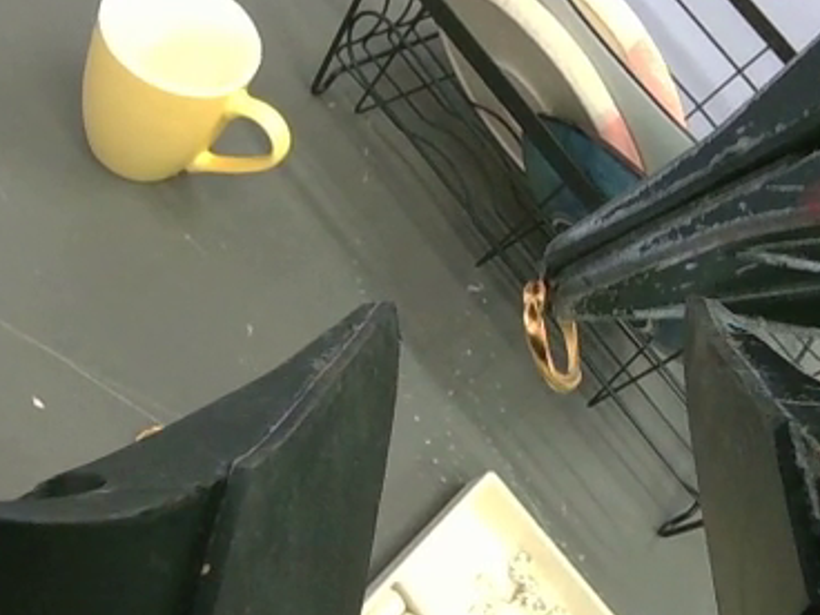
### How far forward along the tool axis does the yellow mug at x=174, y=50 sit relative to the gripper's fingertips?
Around 30.3 cm forward.

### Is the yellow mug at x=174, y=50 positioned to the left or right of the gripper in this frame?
Left, that's it.

